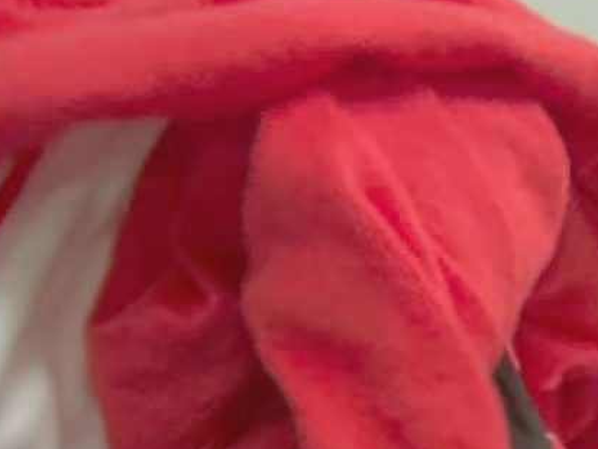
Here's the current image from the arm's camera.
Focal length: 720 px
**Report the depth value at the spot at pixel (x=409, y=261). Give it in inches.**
Somewhere near 2.8 inches.

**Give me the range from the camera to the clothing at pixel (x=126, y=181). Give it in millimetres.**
That's 89 millimetres.

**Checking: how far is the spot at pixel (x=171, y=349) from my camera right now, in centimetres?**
The spot at pixel (x=171, y=349) sits about 9.1 centimetres away.

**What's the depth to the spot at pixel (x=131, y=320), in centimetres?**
It's 9.1 centimetres away.

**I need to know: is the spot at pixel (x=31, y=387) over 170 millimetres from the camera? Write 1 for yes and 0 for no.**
0

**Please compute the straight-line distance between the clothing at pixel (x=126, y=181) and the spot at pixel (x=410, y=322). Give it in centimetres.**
It's about 4.0 centimetres.

